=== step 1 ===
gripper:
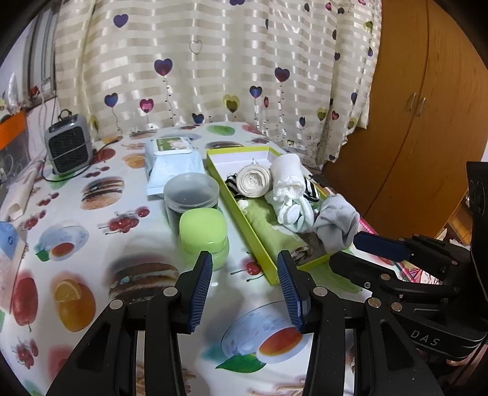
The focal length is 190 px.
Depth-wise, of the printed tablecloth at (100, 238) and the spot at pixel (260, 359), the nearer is the spot at pixel (260, 359).
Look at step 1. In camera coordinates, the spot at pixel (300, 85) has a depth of 0.656 metres.
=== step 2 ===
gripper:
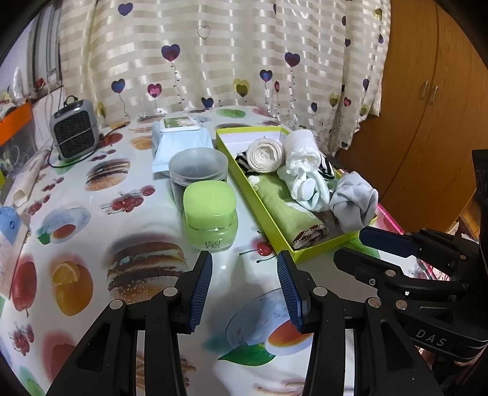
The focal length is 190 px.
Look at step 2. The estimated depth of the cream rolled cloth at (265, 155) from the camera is 0.223 metres.
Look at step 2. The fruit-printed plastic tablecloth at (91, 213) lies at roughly 0.206 metres from the camera.
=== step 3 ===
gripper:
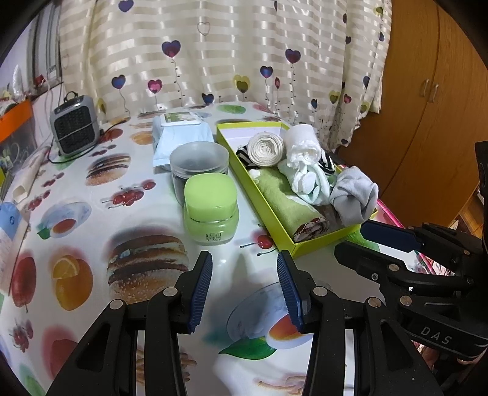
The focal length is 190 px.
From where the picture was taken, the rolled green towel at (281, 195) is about 0.201 metres away.
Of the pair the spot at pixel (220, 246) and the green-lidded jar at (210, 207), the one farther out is the spot at pixel (220, 246).
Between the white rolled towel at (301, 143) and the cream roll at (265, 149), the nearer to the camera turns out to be the white rolled towel.
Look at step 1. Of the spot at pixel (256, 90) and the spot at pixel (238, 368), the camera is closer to the spot at pixel (238, 368).
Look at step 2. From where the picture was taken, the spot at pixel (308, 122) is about 0.781 metres away.
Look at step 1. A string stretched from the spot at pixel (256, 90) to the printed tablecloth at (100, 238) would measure 0.628 metres.
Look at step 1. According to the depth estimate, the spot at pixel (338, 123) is 0.794 metres from the camera.
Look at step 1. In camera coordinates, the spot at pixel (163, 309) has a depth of 0.065 metres.
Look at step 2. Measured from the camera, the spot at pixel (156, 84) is 0.457 metres away.
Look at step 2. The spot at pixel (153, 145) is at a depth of 0.289 metres.
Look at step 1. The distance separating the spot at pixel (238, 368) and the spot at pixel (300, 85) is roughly 0.891 metres.
